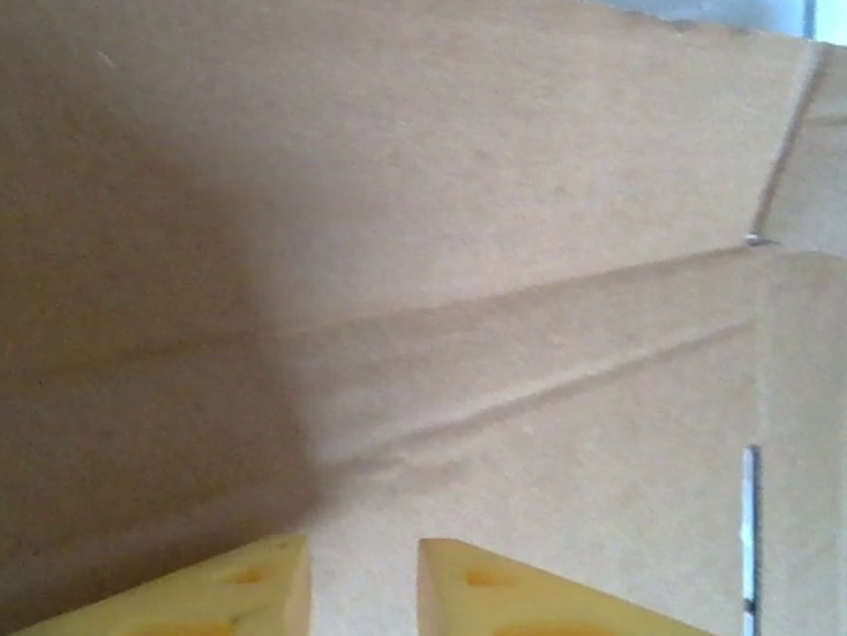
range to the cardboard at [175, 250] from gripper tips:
4.7 cm.
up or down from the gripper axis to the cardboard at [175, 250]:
Up.
